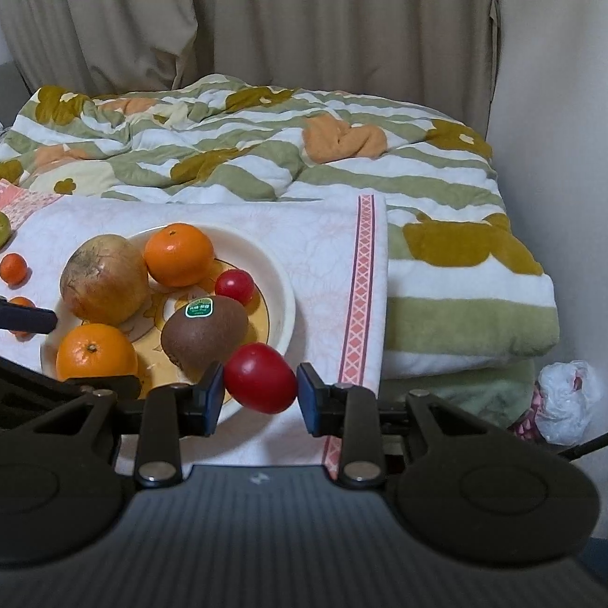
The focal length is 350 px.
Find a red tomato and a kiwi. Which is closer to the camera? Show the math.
Red tomato: at (258, 376), depth: about 13.6 cm
Kiwi: at (203, 332), depth: about 22.2 cm
Compare the depths: 13.6 < 22.2
Closer to the camera: red tomato
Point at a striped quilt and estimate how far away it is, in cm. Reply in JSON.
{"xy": [471, 298], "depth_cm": 39.5}
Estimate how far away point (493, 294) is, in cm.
38.4
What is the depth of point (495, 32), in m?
0.715
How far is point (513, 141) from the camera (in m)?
0.795
